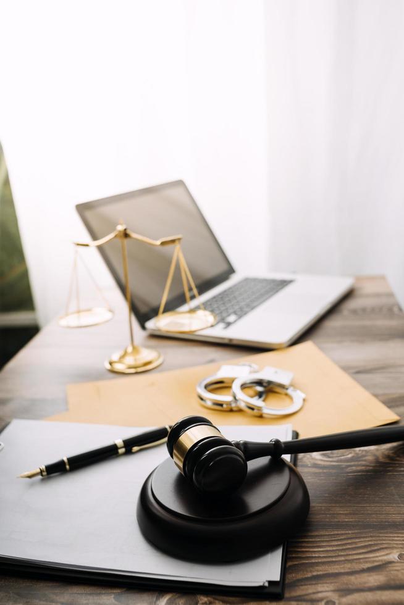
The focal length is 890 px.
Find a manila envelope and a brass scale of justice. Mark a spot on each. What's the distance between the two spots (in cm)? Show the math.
Manila envelope: at (182, 398), depth: about 82.8 cm
Brass scale of justice: at (162, 319), depth: about 96.1 cm
Gap across the image: about 7.5 cm
Depth gap = 96.1 - 82.8 = 13.3 cm
Straight-line distance = sqrt(gap across the image^2 + depth gap^2) = sqrt(7.5^2 + 13.3^2) = 15.3 cm
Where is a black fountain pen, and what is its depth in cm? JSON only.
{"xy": [102, 453], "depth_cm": 71.5}
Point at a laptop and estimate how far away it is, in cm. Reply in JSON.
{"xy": [209, 271], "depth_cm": 115.2}
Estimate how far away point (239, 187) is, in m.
1.458
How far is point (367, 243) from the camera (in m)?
1.474
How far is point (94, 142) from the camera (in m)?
1.444
